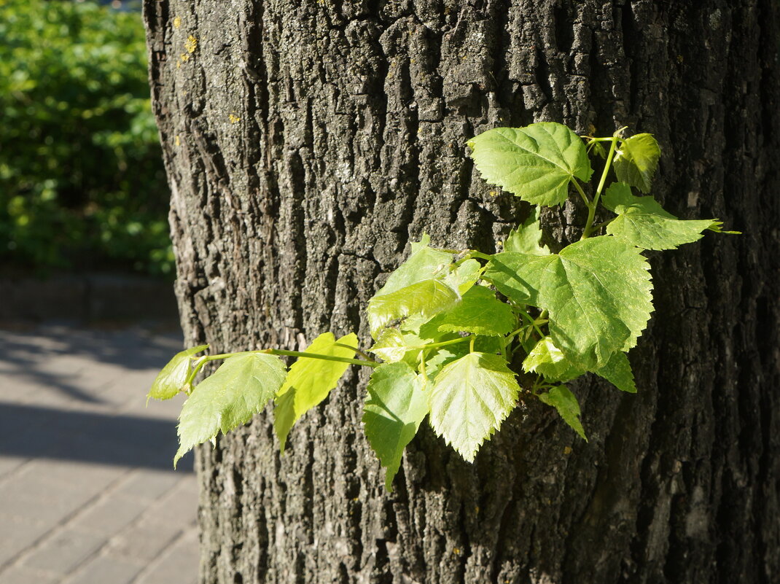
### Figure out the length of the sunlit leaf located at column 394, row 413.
7.1 cm

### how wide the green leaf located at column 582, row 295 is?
8.5 cm

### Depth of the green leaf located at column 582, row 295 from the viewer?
59.7 cm

